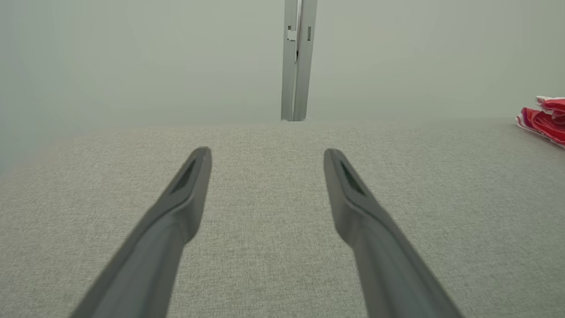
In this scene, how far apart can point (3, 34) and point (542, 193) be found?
109.1 cm

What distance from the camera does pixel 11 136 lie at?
0.736 metres

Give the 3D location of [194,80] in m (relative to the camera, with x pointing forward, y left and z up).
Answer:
(0.746, 0.243, 0.217)

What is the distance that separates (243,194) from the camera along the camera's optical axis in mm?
324

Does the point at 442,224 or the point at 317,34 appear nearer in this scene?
the point at 442,224

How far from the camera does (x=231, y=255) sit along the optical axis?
25.7 centimetres

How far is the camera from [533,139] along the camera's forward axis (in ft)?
1.629

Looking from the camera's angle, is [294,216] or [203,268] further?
[294,216]

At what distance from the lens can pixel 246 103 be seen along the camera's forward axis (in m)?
0.808

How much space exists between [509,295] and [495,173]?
0.641 ft

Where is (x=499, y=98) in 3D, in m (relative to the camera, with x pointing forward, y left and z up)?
(0.929, -0.689, 0.194)

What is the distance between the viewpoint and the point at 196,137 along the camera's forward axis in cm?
44.4

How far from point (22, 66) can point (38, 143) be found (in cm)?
23.1

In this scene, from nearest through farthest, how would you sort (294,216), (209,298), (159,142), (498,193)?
(209,298) < (294,216) < (498,193) < (159,142)

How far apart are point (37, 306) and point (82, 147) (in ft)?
0.924

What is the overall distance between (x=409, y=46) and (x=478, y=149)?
1.516 ft

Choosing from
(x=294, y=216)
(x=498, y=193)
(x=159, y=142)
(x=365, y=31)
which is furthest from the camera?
(x=365, y=31)

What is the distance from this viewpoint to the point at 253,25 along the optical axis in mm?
700

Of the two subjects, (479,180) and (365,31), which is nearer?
(479,180)

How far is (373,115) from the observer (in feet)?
2.933

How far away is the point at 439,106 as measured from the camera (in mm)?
912

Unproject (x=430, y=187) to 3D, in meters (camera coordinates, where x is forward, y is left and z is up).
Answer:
(0.352, -0.176, -0.033)

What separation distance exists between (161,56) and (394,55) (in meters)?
0.638
